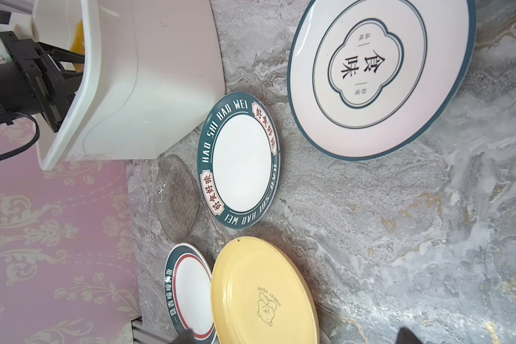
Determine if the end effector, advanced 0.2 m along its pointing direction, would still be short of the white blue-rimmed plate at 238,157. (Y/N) Y
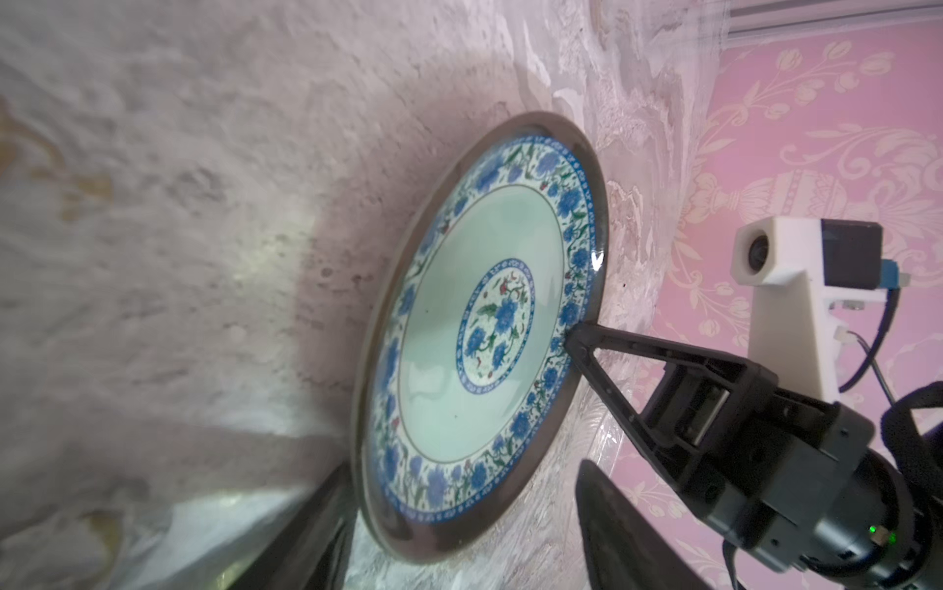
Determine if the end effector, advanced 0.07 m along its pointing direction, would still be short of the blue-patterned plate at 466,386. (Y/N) N
